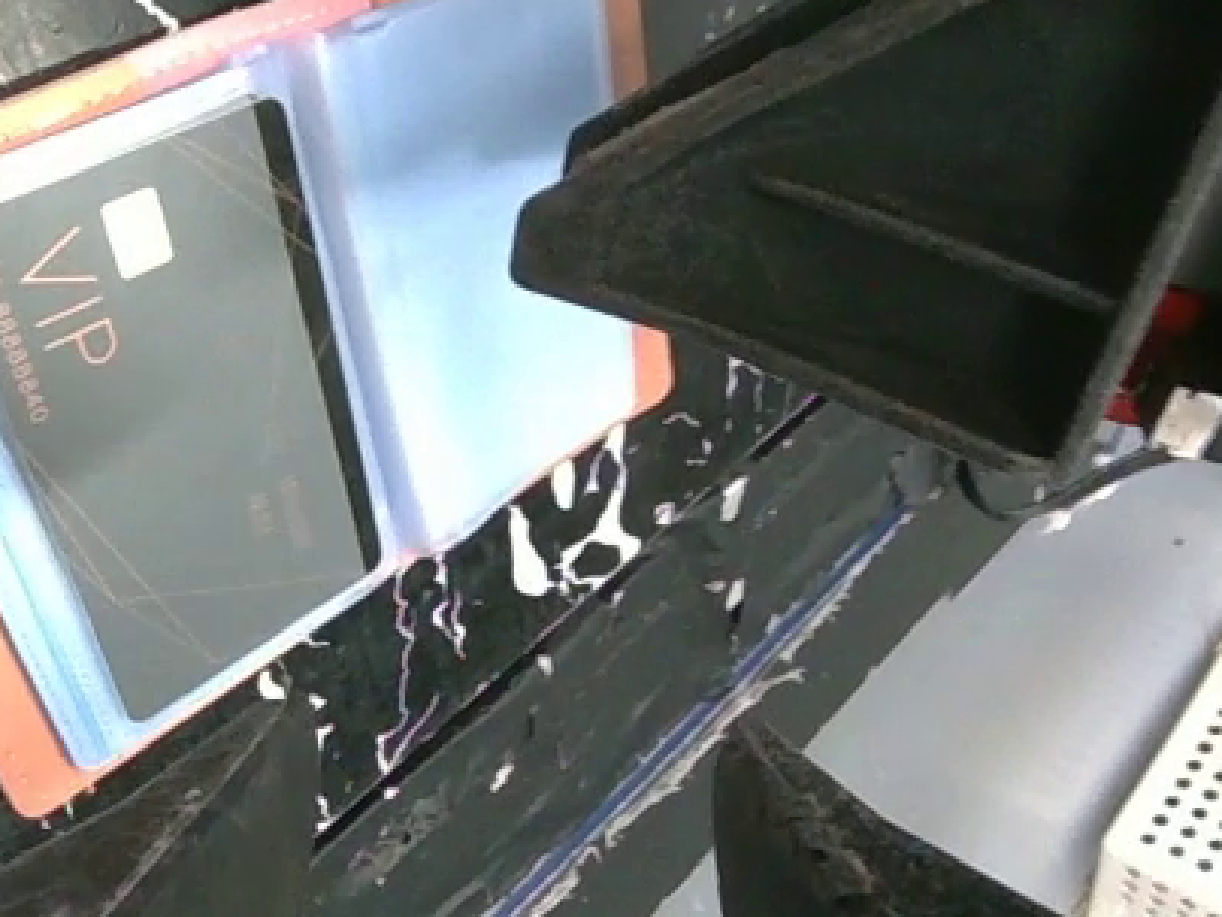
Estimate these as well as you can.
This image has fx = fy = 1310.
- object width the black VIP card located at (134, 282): 5 cm.
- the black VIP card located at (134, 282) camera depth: 18 cm.
